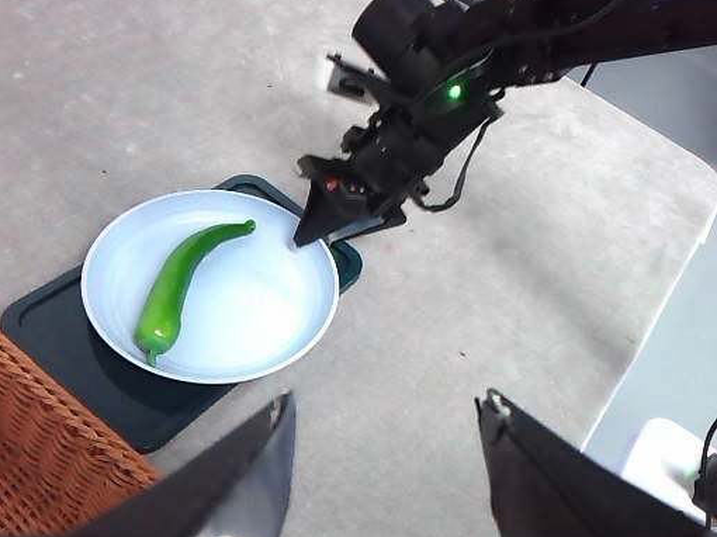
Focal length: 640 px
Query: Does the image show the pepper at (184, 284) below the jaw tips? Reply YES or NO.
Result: NO.
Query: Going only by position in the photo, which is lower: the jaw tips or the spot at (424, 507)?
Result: The spot at (424, 507).
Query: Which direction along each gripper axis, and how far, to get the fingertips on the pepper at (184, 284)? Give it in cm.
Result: 17.0 cm left, 11.5 cm down, 38.1 cm forward.
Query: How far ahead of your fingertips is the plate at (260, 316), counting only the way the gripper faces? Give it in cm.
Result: Approx. 38.3 cm.
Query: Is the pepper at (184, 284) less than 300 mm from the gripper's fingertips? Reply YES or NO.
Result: NO.
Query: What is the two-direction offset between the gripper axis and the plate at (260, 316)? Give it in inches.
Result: 4.3 in left, 5.7 in down.
